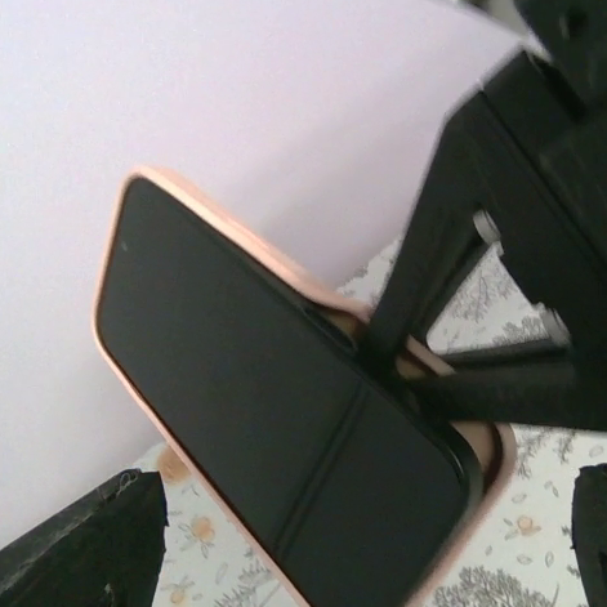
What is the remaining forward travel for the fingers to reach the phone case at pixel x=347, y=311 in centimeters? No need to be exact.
6
